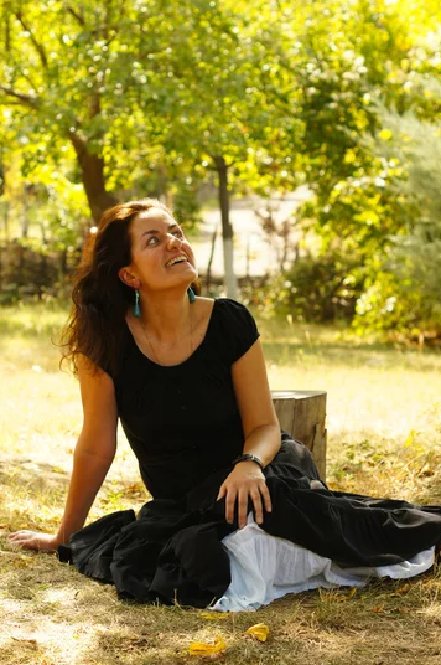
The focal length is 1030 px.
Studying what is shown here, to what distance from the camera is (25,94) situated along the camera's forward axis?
12.8 meters

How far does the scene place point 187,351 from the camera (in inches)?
160

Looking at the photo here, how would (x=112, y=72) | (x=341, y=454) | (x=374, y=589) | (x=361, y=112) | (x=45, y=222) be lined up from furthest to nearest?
(x=45, y=222)
(x=361, y=112)
(x=112, y=72)
(x=341, y=454)
(x=374, y=589)

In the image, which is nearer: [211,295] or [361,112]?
[361,112]

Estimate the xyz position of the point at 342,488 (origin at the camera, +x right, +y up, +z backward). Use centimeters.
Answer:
(66, -84, -561)

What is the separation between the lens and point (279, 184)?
53.6 feet

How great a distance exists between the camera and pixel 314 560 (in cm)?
368

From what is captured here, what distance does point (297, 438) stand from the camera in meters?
5.01

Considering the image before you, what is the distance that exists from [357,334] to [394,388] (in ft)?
17.5

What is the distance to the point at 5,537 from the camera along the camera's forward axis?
4480mm

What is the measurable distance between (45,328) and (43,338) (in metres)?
1.13

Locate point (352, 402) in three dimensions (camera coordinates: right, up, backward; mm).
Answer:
(1002, -531, -7862)

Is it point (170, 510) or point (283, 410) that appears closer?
point (170, 510)

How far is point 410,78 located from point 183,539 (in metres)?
11.2

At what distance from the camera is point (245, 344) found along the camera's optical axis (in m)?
4.07

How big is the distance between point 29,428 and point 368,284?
25.1ft

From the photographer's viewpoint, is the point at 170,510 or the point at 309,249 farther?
the point at 309,249

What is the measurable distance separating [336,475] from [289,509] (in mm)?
2297

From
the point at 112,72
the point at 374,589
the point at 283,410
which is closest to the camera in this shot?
the point at 374,589

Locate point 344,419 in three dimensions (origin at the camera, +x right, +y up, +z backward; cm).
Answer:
(87, -61, -722)

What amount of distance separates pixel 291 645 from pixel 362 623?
319 mm

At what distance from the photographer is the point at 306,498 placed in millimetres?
3722

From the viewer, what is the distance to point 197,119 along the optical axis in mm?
11660
